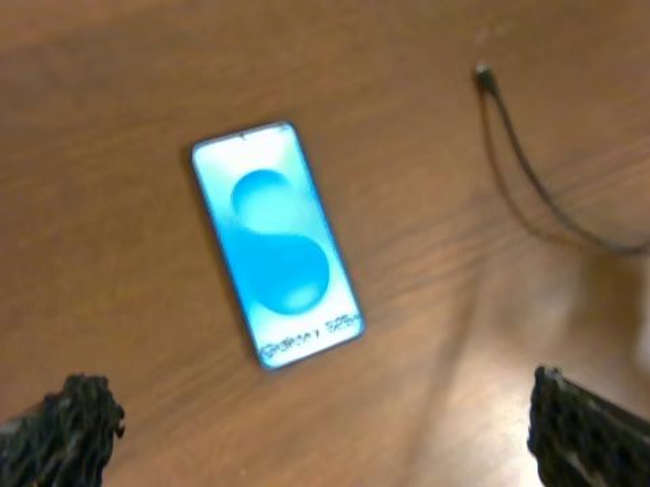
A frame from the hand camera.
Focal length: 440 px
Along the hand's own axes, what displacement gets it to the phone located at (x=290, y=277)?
Left by 0.9 in, then down by 3.2 in, then forward by 7.4 in
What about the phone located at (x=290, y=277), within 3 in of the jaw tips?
No
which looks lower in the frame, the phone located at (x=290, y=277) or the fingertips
The fingertips
